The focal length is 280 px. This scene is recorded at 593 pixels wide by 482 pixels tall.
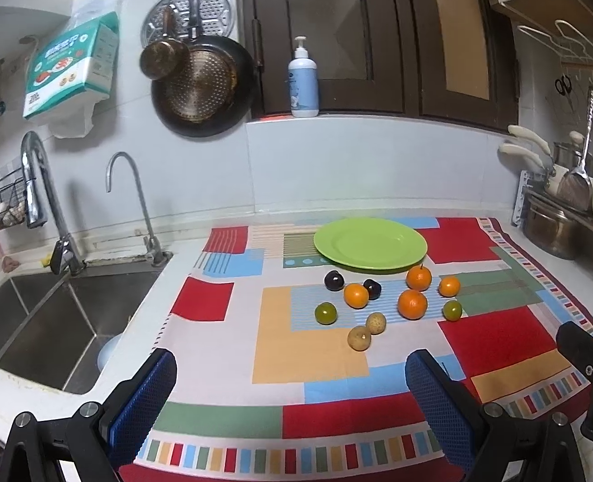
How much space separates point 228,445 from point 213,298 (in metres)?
0.24

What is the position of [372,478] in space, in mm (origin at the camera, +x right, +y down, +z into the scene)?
(65, 190, 158)

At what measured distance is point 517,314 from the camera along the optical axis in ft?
1.03

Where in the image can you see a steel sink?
[37, 323]

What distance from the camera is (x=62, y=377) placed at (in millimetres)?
435

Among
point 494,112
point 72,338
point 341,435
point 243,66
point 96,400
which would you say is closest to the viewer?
point 341,435

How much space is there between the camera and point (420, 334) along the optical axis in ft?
1.01

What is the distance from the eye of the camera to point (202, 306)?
38.4 cm

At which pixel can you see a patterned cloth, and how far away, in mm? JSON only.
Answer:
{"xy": [222, 422], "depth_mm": 217}

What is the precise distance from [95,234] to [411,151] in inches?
32.46

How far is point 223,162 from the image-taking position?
0.57 metres

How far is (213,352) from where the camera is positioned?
303mm

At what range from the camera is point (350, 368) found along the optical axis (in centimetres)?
27.4

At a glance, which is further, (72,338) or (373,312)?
(72,338)

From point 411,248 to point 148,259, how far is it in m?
0.53

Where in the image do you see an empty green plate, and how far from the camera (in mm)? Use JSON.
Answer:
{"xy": [370, 242], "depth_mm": 534}

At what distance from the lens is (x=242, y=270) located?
477 mm

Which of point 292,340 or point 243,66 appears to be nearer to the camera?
point 292,340

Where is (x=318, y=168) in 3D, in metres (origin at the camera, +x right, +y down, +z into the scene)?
(0.047, -0.157, 0.585)

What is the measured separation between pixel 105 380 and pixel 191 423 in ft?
0.47
